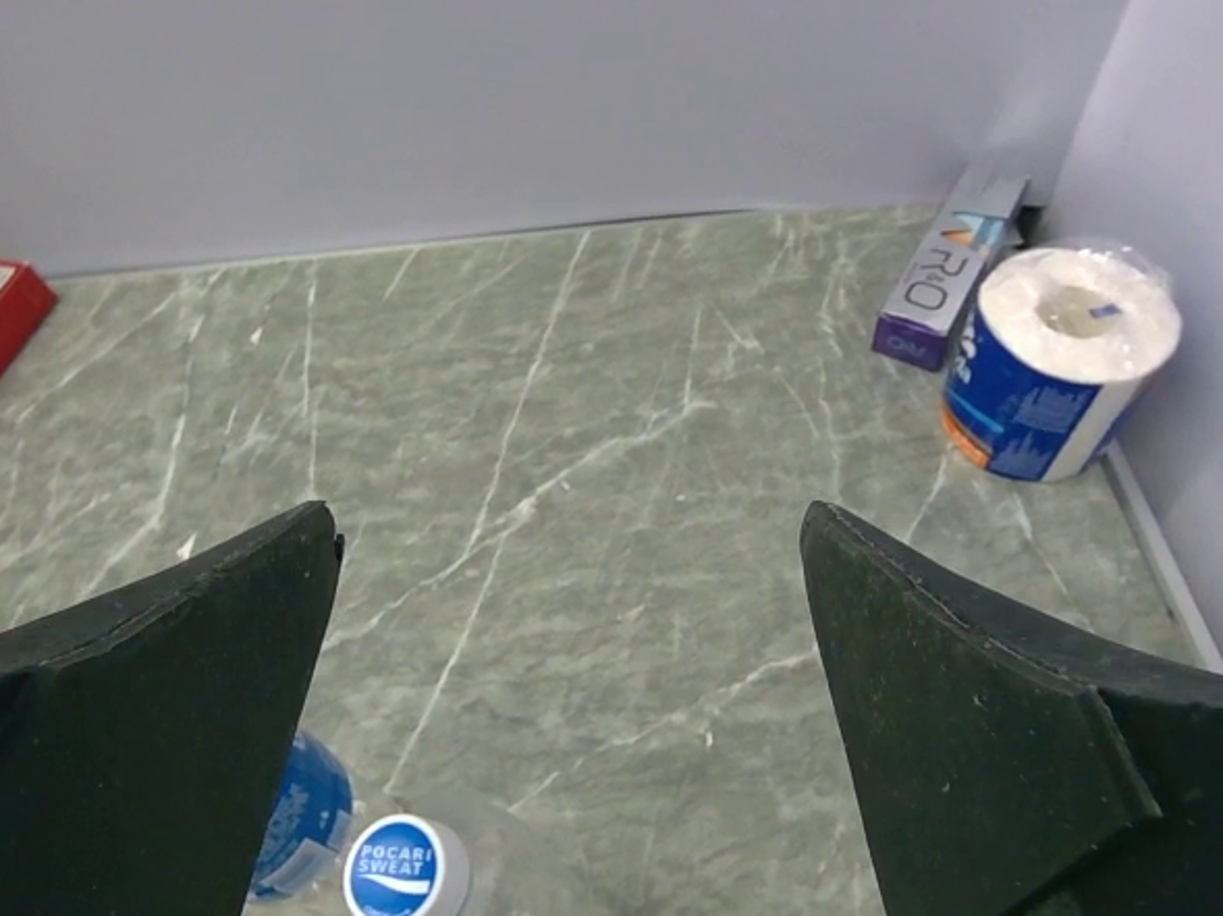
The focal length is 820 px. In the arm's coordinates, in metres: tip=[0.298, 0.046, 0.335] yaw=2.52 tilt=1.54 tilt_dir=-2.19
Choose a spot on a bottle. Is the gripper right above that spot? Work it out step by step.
Bottle: at (393, 852)
Spot straight below the gripper: (675, 860)
Offset right in the image ≈ -0.067 m
Offset up in the image ≈ -0.033 m
Image right, in the arm's axes = (cos(yaw), sin(yaw)) = (cos(2.52), sin(2.52)) = (-0.813, 0.582)
Image up, in the arm's axes = (-sin(yaw), cos(yaw)) = (-0.582, -0.813)
Move = offset right * image right + offset up * image up = -0.067 * (-0.813, 0.582) + (-0.033) * (-0.582, -0.813) = (0.074, -0.012) m
Target = tip + move = (0.298, 0.046) + (0.074, -0.012) = (0.372, 0.034) m
Distance to move = sqrt(0.074^2 + (-0.012)^2) = 0.075 m
Lined up (within 0.02 m)? 0.075 >= 0.02, so no
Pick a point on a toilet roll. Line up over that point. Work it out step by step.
Toilet roll: at (1070, 331)
Spot straight below the gripper: (675, 860)
Offset right in the image ≈ 0.236 m
Offset up in the image ≈ 0.240 m
Image right, in the arm's axes = (cos(yaw), sin(yaw)) = (cos(2.52), sin(2.52)) = (-0.813, 0.582)
Image up, in the arm's axes = (-sin(yaw), cos(yaw)) = (-0.582, -0.813)
Move = offset right * image right + offset up * image up = 0.236 * (-0.813, 0.582) + 0.240 * (-0.582, -0.813) = (-0.332, -0.058) m
Target = tip + move = (0.298, 0.046) + (-0.332, -0.058) = (-0.034, -0.012) m
Distance to move = sqrt((-0.332)^2 + (-0.058)^2) = 0.337 m
Lined up before moving (within 0.02 m)? 0.337 >= 0.02, so no
